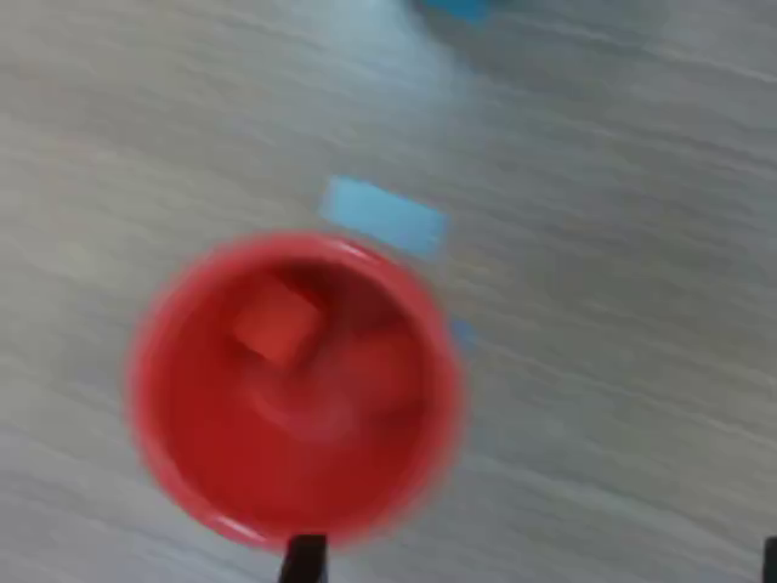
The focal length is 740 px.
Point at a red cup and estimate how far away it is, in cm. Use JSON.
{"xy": [295, 395], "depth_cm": 27.9}
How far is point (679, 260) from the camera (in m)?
0.26
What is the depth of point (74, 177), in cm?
28.5
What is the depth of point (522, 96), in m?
0.26
